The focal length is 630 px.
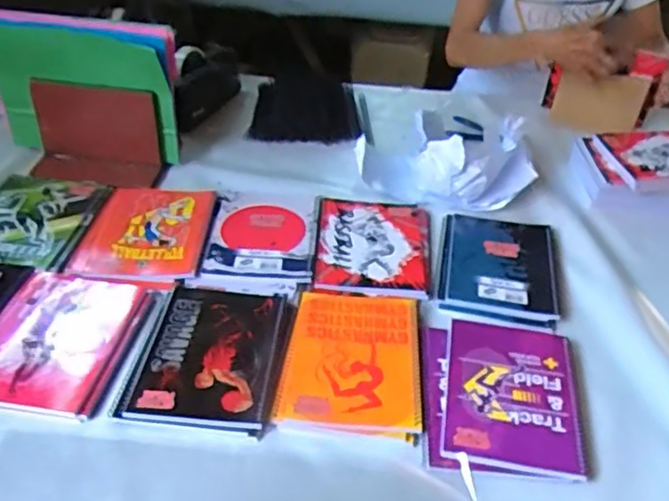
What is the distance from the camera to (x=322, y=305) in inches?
31.45

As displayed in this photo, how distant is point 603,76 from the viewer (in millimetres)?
1129

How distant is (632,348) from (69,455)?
73.7 centimetres

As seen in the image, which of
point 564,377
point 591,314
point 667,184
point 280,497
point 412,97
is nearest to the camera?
point 280,497

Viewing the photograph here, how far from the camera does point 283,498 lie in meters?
0.616

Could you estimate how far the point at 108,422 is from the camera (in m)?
0.660

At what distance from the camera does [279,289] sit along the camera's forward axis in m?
0.823

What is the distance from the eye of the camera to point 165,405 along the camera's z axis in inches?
26.25

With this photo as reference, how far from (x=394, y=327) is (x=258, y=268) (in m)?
0.202

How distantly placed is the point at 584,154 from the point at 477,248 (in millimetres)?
309

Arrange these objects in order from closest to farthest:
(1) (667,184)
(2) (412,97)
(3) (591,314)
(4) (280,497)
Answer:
(4) (280,497)
(3) (591,314)
(1) (667,184)
(2) (412,97)

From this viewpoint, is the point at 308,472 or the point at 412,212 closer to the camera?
the point at 308,472

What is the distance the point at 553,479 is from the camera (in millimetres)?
628

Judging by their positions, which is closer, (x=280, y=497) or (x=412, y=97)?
(x=280, y=497)

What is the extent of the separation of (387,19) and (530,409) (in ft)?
6.088

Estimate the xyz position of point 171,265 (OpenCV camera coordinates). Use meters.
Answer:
(-0.216, 0.020, 0.837)

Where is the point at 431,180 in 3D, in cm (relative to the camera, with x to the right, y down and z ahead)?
(15.4, -11.1, 99.8)

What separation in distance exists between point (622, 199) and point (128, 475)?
79.9cm

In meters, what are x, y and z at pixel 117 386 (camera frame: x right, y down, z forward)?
(-0.236, 0.149, 0.689)

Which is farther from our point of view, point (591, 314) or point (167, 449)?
point (591, 314)

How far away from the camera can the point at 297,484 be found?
625 millimetres

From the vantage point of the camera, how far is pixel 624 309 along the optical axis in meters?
0.931

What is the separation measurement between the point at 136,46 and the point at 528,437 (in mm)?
715
